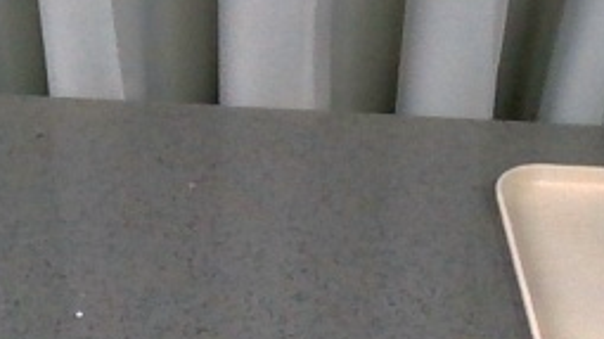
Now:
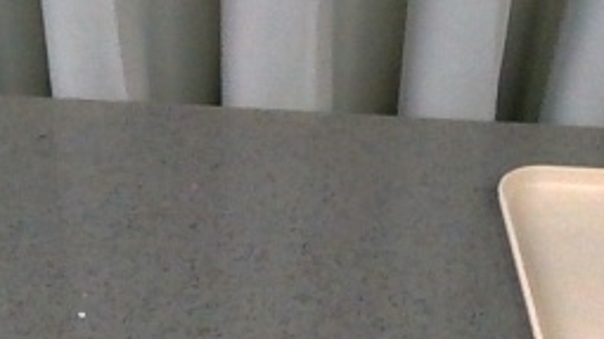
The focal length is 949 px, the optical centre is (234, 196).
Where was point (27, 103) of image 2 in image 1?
[24, 101]
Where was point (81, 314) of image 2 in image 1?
[78, 313]
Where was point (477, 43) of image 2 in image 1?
[475, 42]
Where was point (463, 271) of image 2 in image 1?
[461, 270]
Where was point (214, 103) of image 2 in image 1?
[211, 101]
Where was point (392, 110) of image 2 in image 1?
[389, 108]
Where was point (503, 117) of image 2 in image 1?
[501, 115]
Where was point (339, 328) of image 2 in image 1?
[337, 327]
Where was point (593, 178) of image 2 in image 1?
[591, 177]
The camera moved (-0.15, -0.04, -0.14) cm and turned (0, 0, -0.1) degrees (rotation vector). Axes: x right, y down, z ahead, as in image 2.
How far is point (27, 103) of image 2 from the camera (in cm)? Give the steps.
In image 1: (24, 101)
Lens distortion: small
Corrected for the turn = (24, 101) rotated by (0, 0, 0.1) degrees = (24, 101)
Disparity in x = 24 - 27 = -3 px, too small to triangulate
Depth: about 72.7 cm
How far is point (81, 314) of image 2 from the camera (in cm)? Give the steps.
In image 1: (78, 313)
Lens distortion: small
Corrected for the turn = (78, 313) rotated by (0, 0, 0.1) degrees = (78, 313)
Disparity in x = 78 - 81 = -3 px, too small to triangulate
Depth: about 49.4 cm
